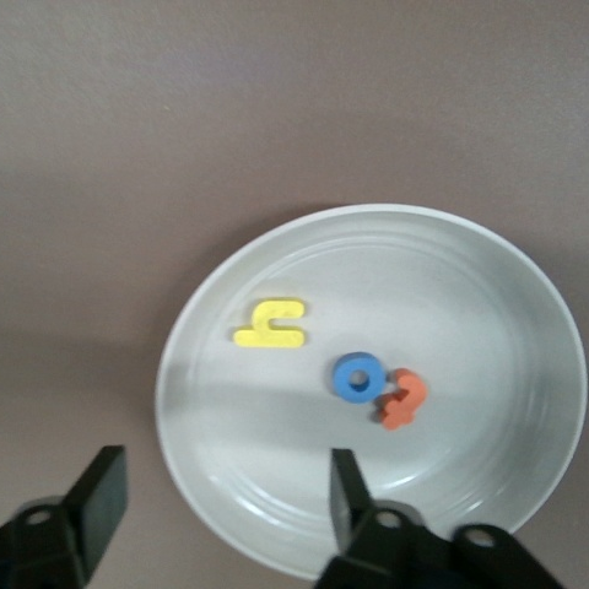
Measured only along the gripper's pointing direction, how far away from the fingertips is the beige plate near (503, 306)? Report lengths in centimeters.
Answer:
5.9 cm
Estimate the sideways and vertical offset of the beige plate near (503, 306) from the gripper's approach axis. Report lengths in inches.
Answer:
right by 4.8 in and up by 1.9 in
